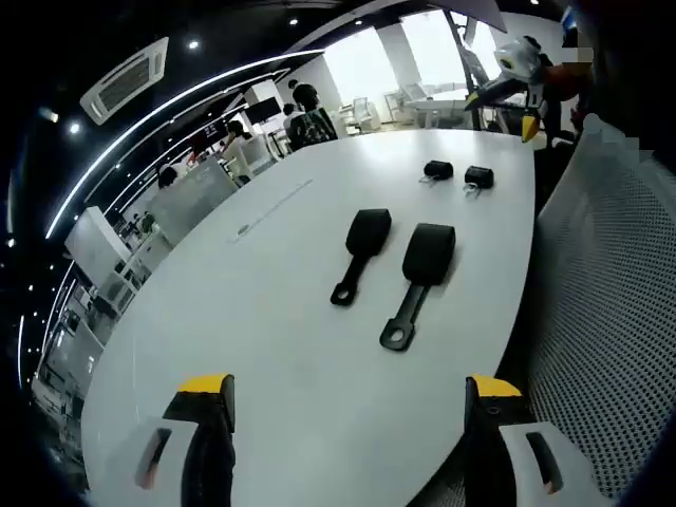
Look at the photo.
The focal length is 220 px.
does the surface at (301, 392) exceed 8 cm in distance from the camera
Yes.

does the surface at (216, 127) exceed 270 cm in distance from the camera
Yes.

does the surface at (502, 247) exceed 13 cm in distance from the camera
Yes.

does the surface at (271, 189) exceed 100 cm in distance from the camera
No.

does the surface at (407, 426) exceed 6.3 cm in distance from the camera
Yes.

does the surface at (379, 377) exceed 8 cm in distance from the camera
Yes.

